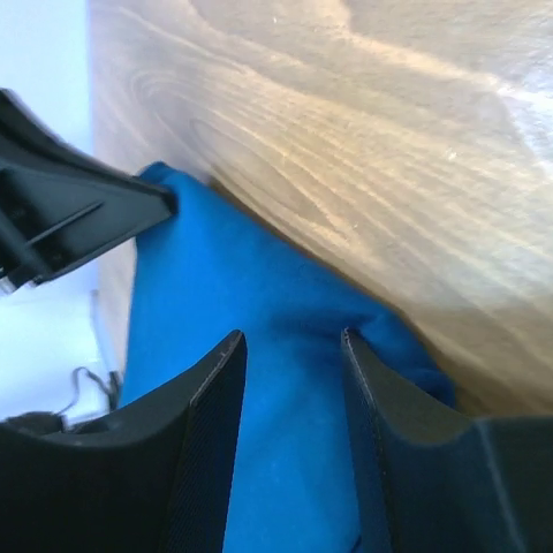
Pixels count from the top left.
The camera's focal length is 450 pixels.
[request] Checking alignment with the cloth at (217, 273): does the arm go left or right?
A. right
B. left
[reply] B
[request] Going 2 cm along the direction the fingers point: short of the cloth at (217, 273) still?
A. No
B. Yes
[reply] B
